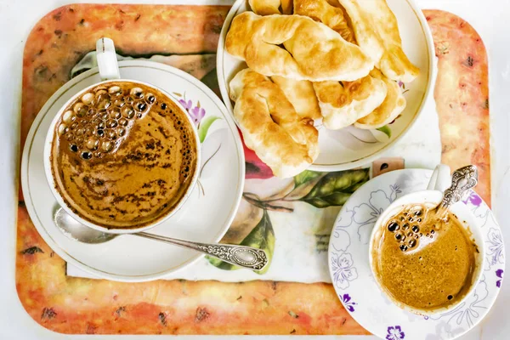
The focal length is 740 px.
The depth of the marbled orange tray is fifty-two centimetres.
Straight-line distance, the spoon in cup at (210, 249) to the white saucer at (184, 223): three centimetres.
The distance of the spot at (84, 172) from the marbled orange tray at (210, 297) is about thirteen centimetres.
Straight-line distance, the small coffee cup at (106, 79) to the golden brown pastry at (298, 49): twelve centimetres.
